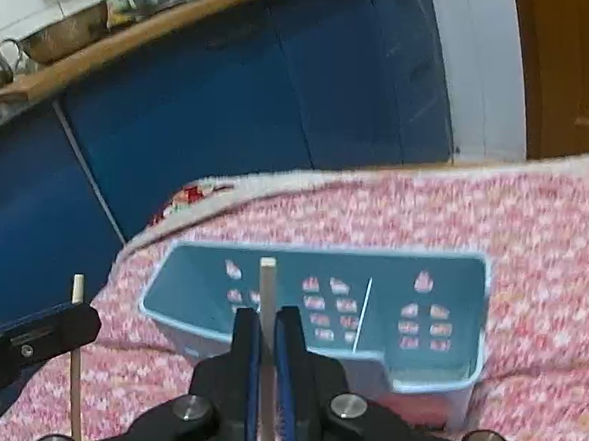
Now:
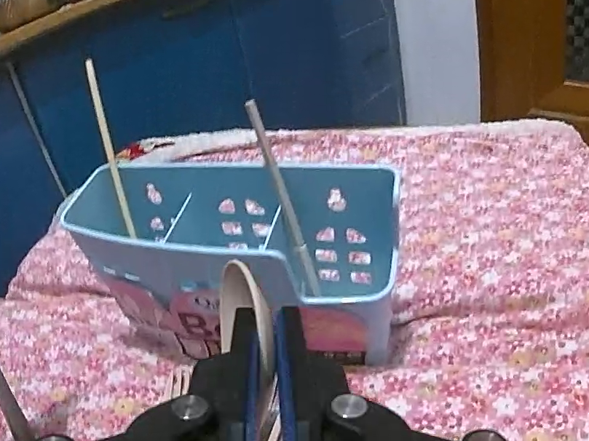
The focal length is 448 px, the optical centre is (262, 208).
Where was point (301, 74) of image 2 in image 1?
[349, 95]
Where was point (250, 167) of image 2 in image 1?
[337, 251]
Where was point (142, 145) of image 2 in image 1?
[200, 186]
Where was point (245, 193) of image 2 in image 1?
[330, 273]
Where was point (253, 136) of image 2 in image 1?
[316, 180]
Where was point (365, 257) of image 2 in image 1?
[447, 329]
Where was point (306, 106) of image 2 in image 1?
[355, 127]
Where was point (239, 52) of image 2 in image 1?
[287, 77]
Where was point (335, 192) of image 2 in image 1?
[423, 275]
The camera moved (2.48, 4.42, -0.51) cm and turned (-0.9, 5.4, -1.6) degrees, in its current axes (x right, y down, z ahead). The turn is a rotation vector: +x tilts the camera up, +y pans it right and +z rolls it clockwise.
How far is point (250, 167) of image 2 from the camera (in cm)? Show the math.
Match in image 1: (337, 251)
Lens distortion: small
Without the rotation = (337, 251) rotated by (0.9, -5.4, 1.6) degrees = (293, 245)
Shift in y = 245 - 167 = 78 px
Pixels from centre = 245 - 208 = 37 px
Depth = (focal length * move down - pixels from centre * move ahead) / shift = (448 * 4.42 - 37 * (-0.51)) / 78 = (1980.16 - (-18.87)) / 78 = 1999.03 / 78 = 25.6 cm
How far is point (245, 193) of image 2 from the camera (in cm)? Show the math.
Match in image 1: (330, 273)
Lens distortion: small
Without the rotation = (330, 273) rotated by (0.9, -5.4, 1.6) degrees = (285, 267)
Shift in y = 267 - 193 = 74 px
Pixels from centre = 267 - 208 = 59 px
Depth = (focal length * move down - pixels from centre * move ahead) / shift = (448 * 4.42 - 59 * (-0.51)) / 74 = (1980.16 - (-30.09)) / 74 = 2010.25 / 74 = 27.2 cm
